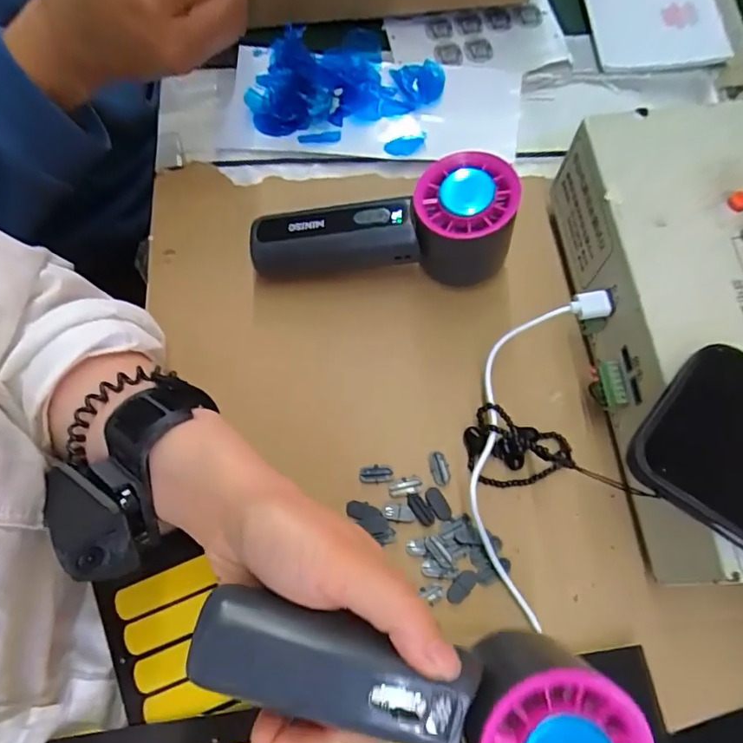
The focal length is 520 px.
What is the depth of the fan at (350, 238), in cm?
30.9
